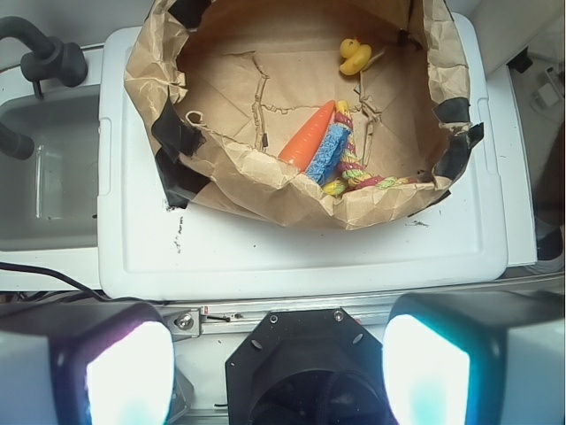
Checking: how far is the point at [49, 215] from my camera right now? Report lengths in cm. Reply in plain English. -> Somewhere near 32.2 centimeters.
Straight-line distance, the point at [110, 219] to the duck at [355, 57]? Report lengths in cm. Reply in plain English. -> Just about 29.9 centimeters.
Which one is deeper in the image, the point at [217, 92] or the point at [328, 173]? Reply in plain English. -> Probably the point at [217, 92].
Kindly provide the distance between the point at [348, 282] and the point at [49, 215]. Report lengths in cm. Reply in plain English. -> They're about 34.0 centimeters apart.
the camera and the point at [346, 290] more than 10 centimeters apart? Reply YES or NO. -> YES
Looking at this photo, what's the depth of the point at [493, 167]? Report lengths in cm. Reply in plain English. -> 28.9 centimeters or so.
what depth is the duck at [355, 57] at
Report lengths in cm. Reply in plain English. -> Its depth is about 28.6 centimeters.
Give me the depth of the point at [110, 219]. Report lengths in cm. Reply in plain English. -> The camera is 29.7 centimeters from the point at [110, 219].
